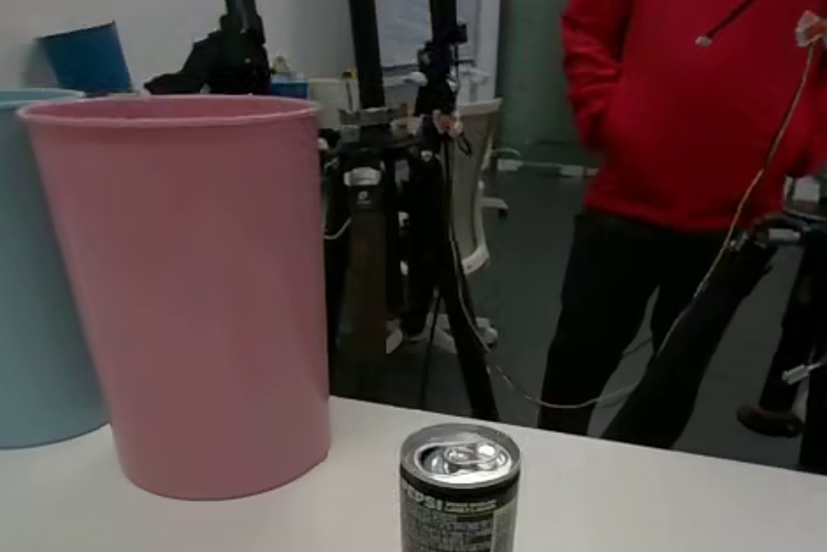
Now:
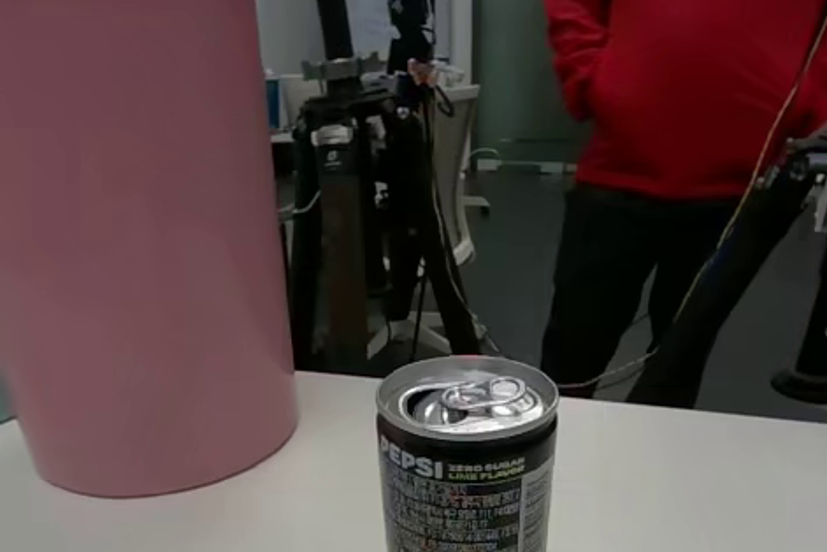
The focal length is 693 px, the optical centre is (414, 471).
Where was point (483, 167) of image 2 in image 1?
[504, 168]
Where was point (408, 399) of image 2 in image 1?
[421, 453]
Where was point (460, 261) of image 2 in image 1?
[475, 269]
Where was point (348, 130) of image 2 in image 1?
[377, 173]
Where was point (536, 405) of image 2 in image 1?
[506, 462]
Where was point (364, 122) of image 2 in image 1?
[391, 165]
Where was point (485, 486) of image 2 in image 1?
[469, 516]
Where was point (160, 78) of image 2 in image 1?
[250, 198]
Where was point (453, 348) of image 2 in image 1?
[462, 365]
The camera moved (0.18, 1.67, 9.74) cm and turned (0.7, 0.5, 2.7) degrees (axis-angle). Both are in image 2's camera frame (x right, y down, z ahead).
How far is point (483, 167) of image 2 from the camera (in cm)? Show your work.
Same point in image 1: (504, 168)
Lens distortion: small
Corrected for the turn = (504, 168) rotated by (-0.7, -0.5, -2.7) degrees = (483, 175)
Disparity in y = 175 - 167 = 8 px, too small to triangulate
Depth by eye ≈ 638.0 cm
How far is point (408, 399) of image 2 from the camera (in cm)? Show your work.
Same point in image 1: (421, 453)
Lens distortion: small
Corrected for the turn = (421, 453) rotated by (-0.7, -0.5, -2.7) degrees = (414, 461)
Disparity in y = 461 - 399 = 62 px
Pixels from centre = 461 - 471 = -10 px
Depth = (focal length · move down - pixels from centre · move ahead) / disparity = (693 · 1.67 - (-10) · 9.74) / 62 = (1157.31 - (-97.4)) / 62 = 1254.71 / 62 = 20.2 cm
